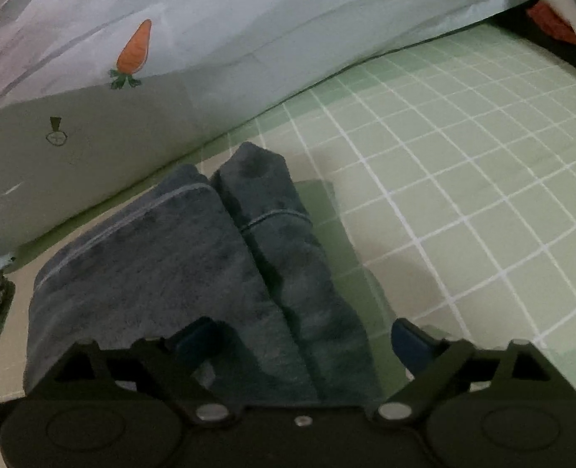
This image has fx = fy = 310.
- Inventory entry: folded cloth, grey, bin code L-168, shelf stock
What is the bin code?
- L-168
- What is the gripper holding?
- It doesn't clearly appear to be holding anything, though the dark grey cloth is right by it.
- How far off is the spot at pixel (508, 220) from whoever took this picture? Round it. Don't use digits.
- Seven inches.
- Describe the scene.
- A dark grey folded cloth lies on a pale green surface marked with a grid of white lines. Behind it is a whitish fabric with a carrot print, and a bit of something red shows in the top right corner. Black gripper parts fill the bottom edge of the view.
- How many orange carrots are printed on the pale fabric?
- One.
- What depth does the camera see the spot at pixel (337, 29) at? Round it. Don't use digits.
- Eleven inches.
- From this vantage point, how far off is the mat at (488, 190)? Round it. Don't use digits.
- Eight inches.
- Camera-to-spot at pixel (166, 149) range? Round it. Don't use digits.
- Thirteen inches.
